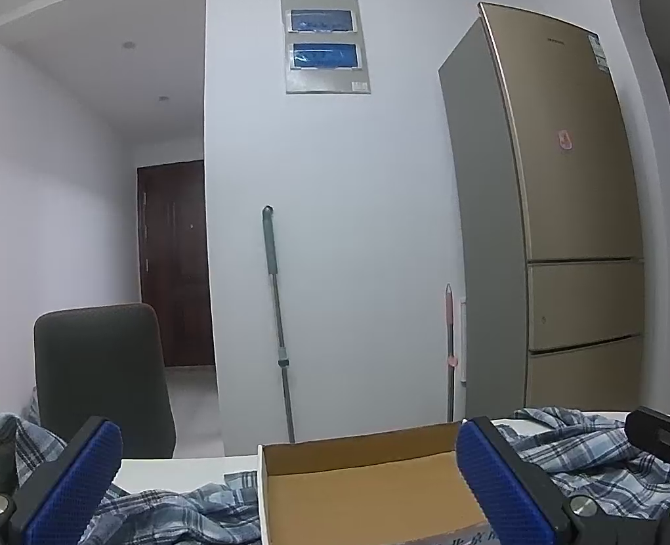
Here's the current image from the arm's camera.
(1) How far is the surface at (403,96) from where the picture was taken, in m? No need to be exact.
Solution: 1.49 m
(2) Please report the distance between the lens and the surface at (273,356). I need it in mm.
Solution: 1428 mm
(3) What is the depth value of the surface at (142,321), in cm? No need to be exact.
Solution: 96 cm
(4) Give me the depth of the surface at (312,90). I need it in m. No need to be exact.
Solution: 1.45 m
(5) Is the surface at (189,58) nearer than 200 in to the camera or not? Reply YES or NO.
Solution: YES
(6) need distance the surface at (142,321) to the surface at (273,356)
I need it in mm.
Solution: 574 mm
